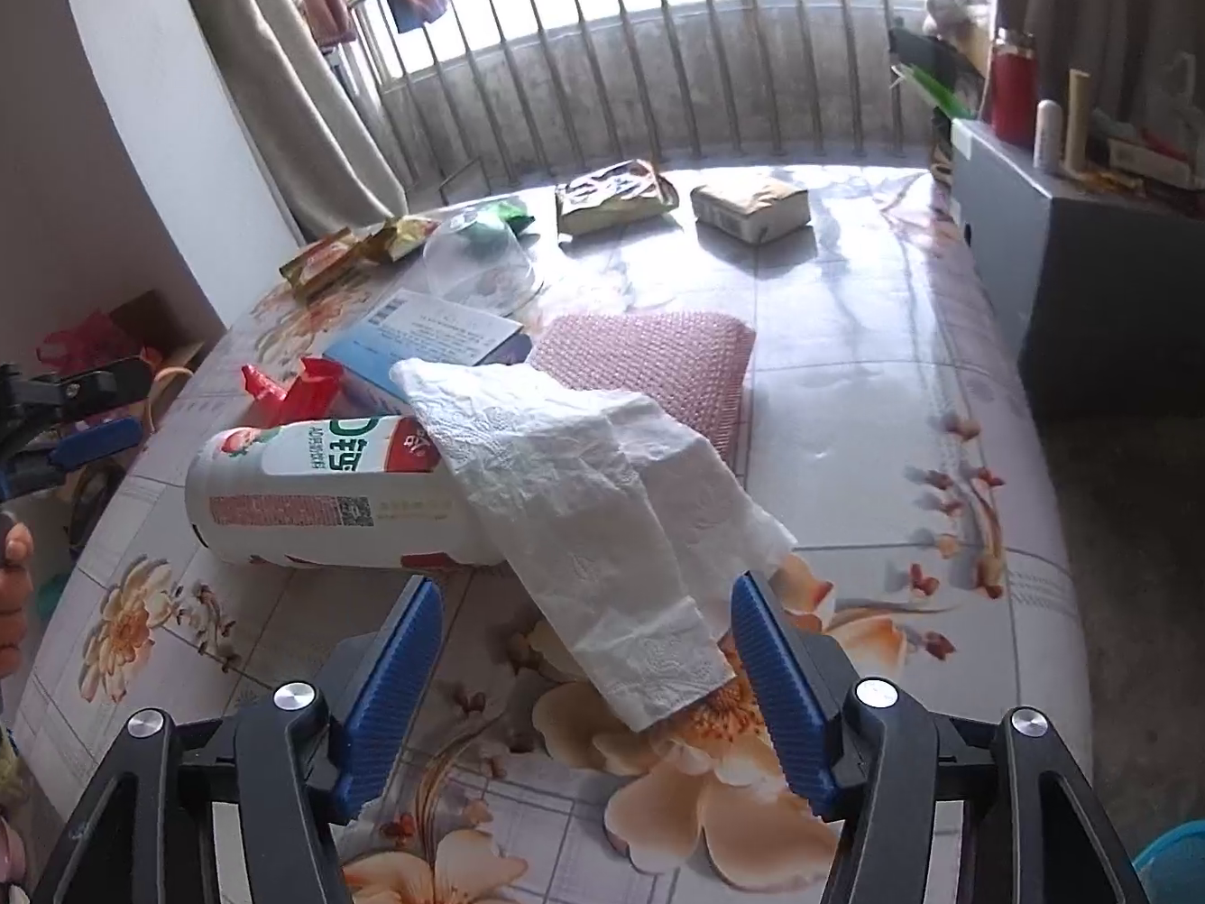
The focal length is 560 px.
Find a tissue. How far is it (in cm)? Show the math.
Pixel: (619, 517)
Opposite edges: (507, 560), (692, 431)
Span in pixels = √((692 - 507)² + (560 - 431)²) = 226 px
Real span ≈ 6.9 cm
Depth = focal length · real span / span in pixels = 560 · 6.9 / 226 = 17.1 cm
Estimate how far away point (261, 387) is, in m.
0.350
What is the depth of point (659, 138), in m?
1.767
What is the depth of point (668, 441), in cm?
17.1
